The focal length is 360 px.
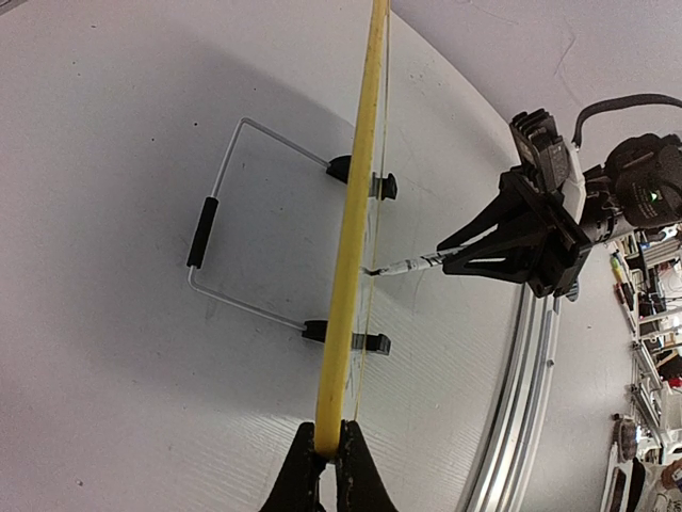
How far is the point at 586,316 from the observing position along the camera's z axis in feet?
1.75

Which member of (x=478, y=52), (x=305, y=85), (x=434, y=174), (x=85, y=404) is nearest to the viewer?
(x=85, y=404)

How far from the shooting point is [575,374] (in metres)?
0.46

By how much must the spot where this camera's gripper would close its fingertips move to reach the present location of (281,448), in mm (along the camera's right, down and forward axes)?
(-37, 96, 147)

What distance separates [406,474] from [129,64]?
45.8 cm

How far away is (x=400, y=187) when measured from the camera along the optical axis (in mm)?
394

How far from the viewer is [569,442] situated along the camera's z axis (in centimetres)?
40.4

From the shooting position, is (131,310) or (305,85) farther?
(305,85)

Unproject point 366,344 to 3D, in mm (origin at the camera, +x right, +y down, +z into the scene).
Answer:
(28, 76, 286)

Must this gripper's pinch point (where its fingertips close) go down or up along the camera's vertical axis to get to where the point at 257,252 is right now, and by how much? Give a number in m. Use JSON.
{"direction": "up", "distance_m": 0.050}

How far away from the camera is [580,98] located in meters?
0.54

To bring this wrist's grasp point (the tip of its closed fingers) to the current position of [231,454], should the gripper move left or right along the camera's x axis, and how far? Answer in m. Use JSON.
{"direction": "left", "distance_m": 0.071}

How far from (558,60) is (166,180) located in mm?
663

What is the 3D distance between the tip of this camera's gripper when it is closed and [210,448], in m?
0.17

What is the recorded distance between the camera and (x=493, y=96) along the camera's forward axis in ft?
2.07

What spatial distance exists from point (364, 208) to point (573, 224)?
216 mm

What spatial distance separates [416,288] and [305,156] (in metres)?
0.17

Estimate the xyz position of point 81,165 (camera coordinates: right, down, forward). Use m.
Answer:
(-0.194, -0.065, 0.231)

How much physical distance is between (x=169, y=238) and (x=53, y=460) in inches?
7.18

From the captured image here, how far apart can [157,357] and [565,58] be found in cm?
74.0

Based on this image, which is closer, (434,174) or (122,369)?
(122,369)

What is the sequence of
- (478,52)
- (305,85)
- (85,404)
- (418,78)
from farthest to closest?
(478,52) → (418,78) → (305,85) → (85,404)

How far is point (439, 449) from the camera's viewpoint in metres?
0.31

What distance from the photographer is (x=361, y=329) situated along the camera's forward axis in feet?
1.01

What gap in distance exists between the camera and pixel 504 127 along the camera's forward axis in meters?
0.61

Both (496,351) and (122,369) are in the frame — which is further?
(496,351)

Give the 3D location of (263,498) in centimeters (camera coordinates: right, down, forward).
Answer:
(-5.0, 18.2, 22.0)
